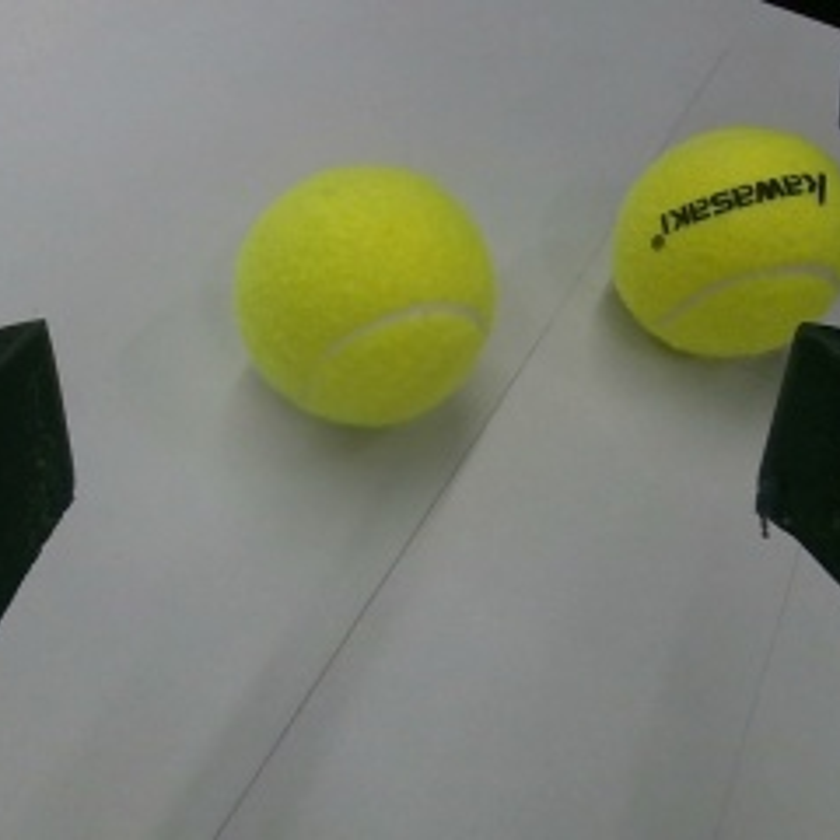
Measured across, the tennis ball at (365, 288) comes to 6.3 cm.
Looking through the camera, the tennis ball at (365, 288) is about 16.8 cm away.
